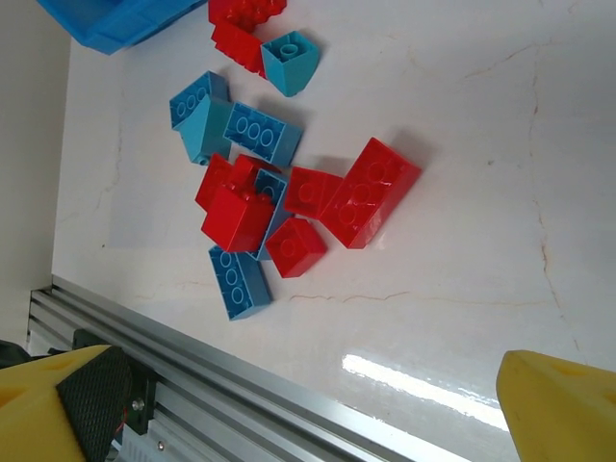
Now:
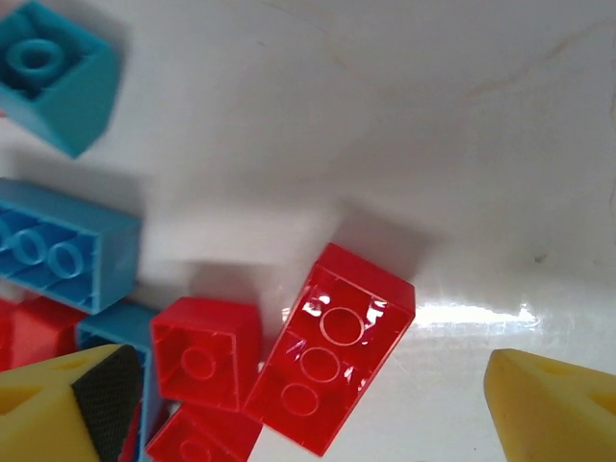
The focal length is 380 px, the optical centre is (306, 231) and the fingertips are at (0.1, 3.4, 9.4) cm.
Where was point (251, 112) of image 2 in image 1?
[368, 82]
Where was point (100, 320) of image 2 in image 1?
[270, 170]
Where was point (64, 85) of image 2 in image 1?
[295, 59]
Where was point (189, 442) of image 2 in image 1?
[287, 240]
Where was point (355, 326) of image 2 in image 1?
[382, 173]
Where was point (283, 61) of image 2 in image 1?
[388, 60]
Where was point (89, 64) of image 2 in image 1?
[307, 53]
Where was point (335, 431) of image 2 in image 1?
[358, 232]
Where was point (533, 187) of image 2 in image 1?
[491, 123]
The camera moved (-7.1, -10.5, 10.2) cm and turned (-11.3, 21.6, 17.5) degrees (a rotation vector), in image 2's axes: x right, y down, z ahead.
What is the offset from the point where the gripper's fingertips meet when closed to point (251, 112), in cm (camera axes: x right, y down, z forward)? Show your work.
Match in image 1: (368, 82)
Lens distortion: small
With the camera's turn undone = (368, 82) rotated by (11.3, -21.6, -17.5) degrees = (155, -10)
Disparity in y = -10 - 112 = -122 px
Pixels from centre = -10 - 231 = -241 px
Depth = (focal length × move down - pixels from centre × move ahead) / disparity = (380 × (-10.5) - (-241) × 10.2) / (-122) = (-3990 - (-2458.2)) / (-122) = -1531.8 / (-122) = 12.6 cm
Right of the camera = (x - centre x) × depth / focal length = (251 - 306) × 12.6 / 380 = -1.8 cm
Down from the camera = (y - centre y) × depth / focal length = (112 - 231) × 12.6 / 380 = -3.9 cm
Offset = (right, down, depth) - fingertips = (-1.8, -3.9, 12.6) - (0.1, 3.4, 9.4) = (-1.9, -7.3, 3.2) cm
Would the fingertips close on that exact spot? no
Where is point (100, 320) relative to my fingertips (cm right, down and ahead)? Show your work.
Match in image 1: (270, 170)
Lens distortion: small
With the camera's turn undone = (270, 170) rotated by (11.3, -21.6, -17.5) degrees = (74, 118)
Disparity in y = 118 - 320 = -202 px
Pixels from centre = 118 - 231 = -113 px
Depth = (focal length × move down - pixels from centre × move ahead) / disparity = (380 × (-10.5) - (-113) × 10.2) / (-202) = (-3990 - (-1152.6)) / (-202) = -2837.4 / (-202) = 14.0 cm
Right of the camera = (x - centre x) × depth / focal length = (100 - 306) × 14.0 / 380 = -7.6 cm
Down from the camera = (y - centre y) × depth / focal length = (320 - 231) × 14.0 / 380 = 3.3 cm
Offset = (right, down, depth) - fingertips = (-7.6, 3.3, 14.0) - (0.1, 3.4, 9.4) = (-7.7, -0.1, 4.6) cm
Would the fingertips close on that exact spot? no
